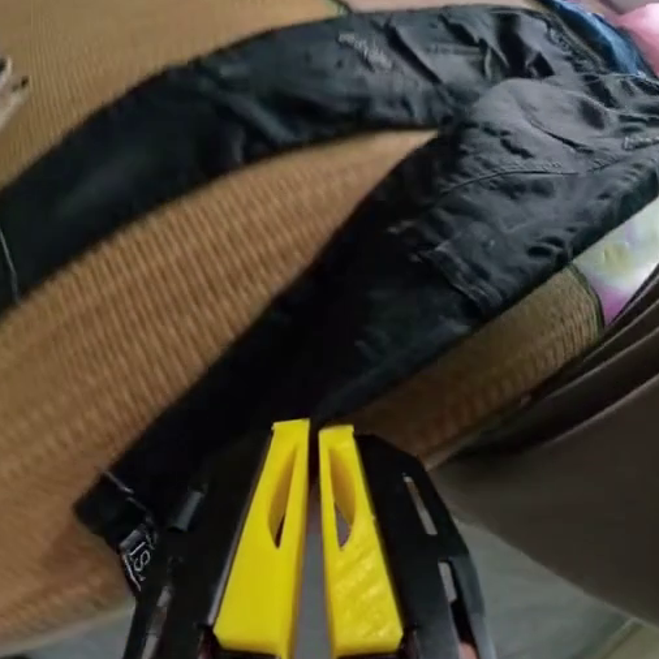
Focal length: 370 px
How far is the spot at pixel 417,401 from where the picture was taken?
29.1 centimetres
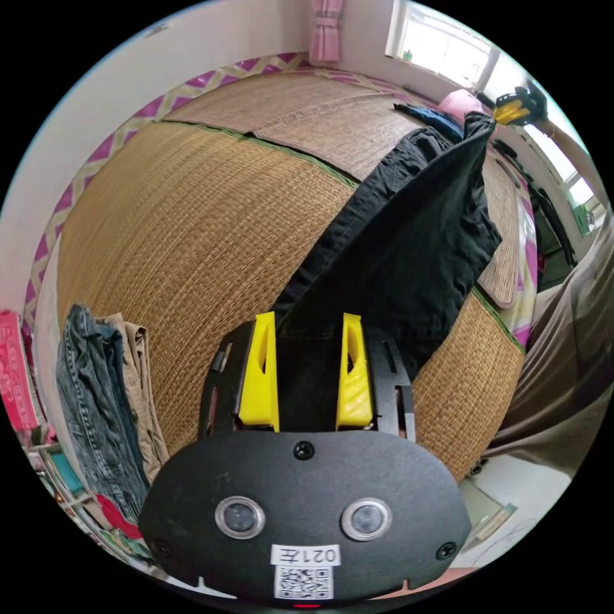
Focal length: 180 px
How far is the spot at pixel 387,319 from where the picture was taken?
33.6 centimetres
